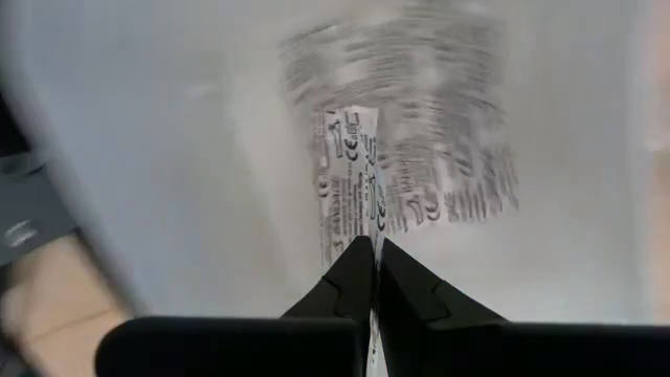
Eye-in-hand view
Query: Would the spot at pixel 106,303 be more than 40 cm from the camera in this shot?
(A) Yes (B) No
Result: B
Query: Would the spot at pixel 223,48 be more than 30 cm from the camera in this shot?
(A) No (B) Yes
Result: A
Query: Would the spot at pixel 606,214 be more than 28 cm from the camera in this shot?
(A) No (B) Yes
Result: A
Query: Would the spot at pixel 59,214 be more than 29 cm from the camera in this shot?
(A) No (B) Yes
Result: A
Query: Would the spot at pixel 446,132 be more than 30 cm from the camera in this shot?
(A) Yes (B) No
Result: B
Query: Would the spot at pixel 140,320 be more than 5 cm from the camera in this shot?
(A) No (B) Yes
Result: A
